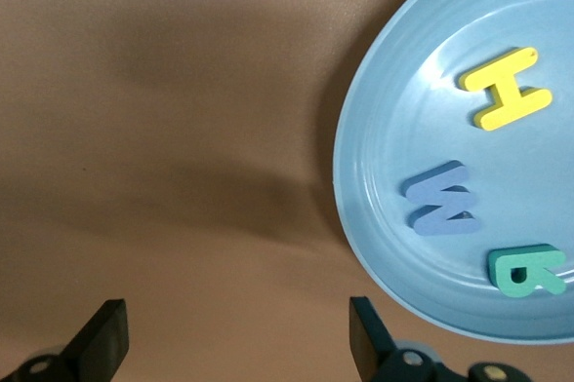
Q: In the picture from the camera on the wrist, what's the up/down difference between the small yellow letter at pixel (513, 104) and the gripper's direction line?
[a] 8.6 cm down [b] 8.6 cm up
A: b
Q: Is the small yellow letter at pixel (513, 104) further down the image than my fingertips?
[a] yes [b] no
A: b
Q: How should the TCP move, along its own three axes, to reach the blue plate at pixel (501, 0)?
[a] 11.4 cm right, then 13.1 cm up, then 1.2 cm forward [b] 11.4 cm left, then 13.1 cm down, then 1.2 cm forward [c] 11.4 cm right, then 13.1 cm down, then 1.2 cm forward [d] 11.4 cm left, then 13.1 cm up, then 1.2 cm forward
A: a
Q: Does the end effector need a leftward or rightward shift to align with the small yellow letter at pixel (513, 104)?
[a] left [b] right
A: b
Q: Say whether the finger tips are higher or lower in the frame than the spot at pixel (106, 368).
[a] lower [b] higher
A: b
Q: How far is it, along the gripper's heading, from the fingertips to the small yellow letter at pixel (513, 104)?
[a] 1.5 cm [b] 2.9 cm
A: a
